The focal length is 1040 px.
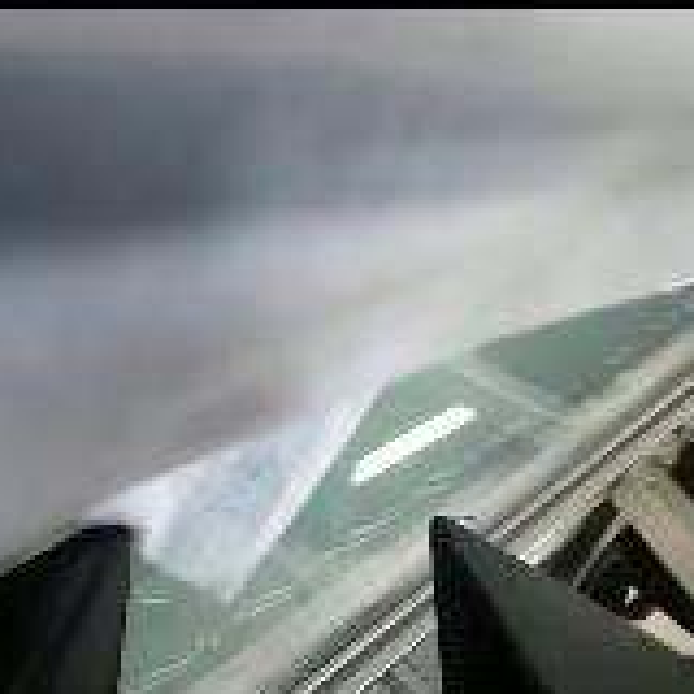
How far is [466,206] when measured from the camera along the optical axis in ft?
0.596

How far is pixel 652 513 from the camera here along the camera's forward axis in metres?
0.472

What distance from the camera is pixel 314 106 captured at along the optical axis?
13.4cm

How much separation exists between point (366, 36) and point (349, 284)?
1.82 inches

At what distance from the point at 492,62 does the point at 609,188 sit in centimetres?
7.3

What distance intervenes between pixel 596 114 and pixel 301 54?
8.6 cm

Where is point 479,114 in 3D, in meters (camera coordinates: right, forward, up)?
(0.021, 0.165, 0.036)

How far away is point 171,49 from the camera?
11.1 cm

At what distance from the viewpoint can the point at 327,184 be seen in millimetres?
147

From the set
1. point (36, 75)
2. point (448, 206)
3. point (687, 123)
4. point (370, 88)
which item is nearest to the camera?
point (36, 75)

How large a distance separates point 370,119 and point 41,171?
53mm

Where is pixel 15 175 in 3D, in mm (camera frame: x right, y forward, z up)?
(-34, 105, 17)

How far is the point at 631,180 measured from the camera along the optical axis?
0.751ft

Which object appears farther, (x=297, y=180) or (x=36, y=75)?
(x=297, y=180)

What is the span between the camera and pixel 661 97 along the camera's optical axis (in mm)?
212

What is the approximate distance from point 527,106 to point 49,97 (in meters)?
0.094

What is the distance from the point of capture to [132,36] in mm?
108

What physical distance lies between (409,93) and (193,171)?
0.039 m

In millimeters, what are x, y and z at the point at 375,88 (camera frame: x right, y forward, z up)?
(4, 141, 34)

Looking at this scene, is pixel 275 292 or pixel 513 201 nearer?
pixel 275 292

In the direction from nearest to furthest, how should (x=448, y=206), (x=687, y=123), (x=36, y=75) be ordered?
(x=36, y=75), (x=448, y=206), (x=687, y=123)

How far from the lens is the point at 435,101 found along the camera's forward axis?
154 millimetres

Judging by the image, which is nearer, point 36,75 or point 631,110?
point 36,75
